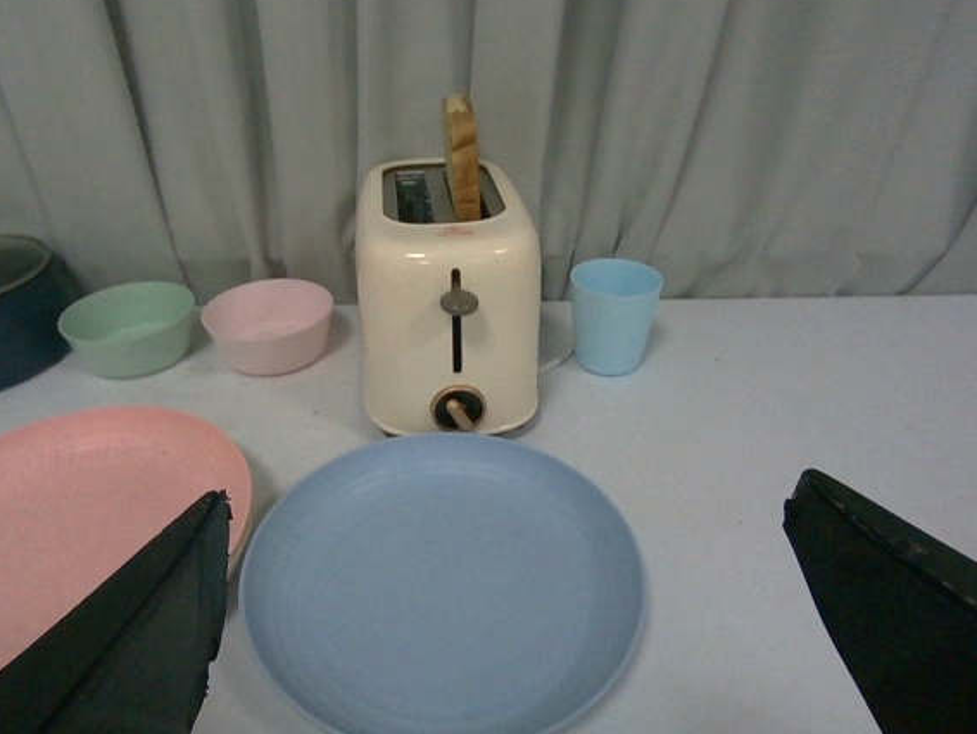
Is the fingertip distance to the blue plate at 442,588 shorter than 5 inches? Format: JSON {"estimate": false}
